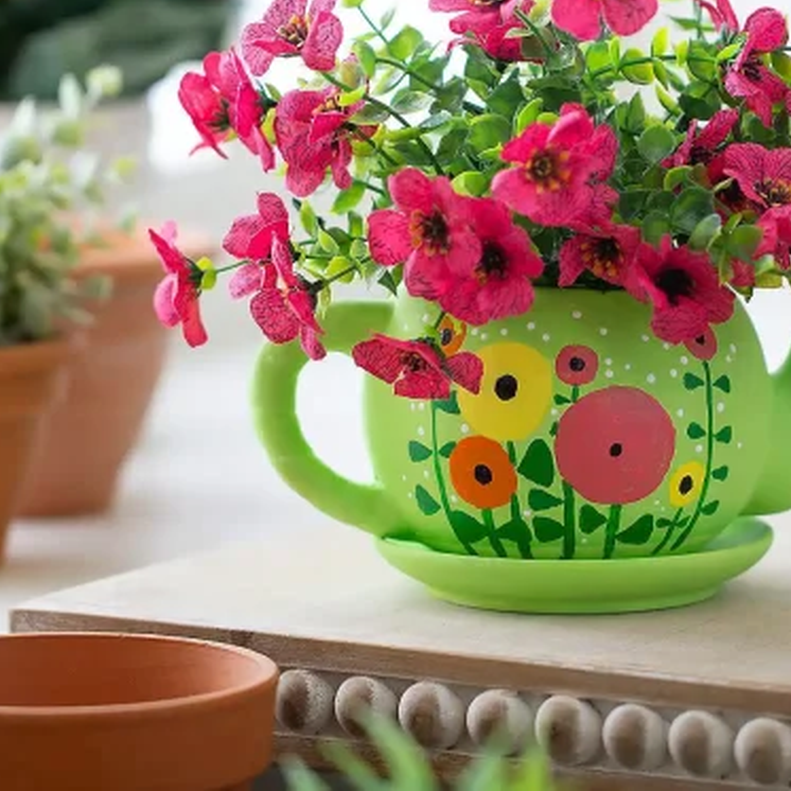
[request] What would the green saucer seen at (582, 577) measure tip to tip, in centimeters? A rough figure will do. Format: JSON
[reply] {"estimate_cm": 13}
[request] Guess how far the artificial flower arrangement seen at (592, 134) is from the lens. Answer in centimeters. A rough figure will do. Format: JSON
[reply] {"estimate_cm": 103}
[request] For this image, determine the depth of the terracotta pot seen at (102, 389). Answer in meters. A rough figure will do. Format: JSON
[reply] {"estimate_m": 1.52}
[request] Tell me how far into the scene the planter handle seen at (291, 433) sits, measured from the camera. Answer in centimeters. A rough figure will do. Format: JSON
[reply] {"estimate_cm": 115}
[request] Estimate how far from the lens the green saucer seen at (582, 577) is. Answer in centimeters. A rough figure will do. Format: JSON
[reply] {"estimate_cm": 111}
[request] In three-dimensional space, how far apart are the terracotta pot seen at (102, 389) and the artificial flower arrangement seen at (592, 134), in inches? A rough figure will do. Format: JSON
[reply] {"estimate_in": 22}
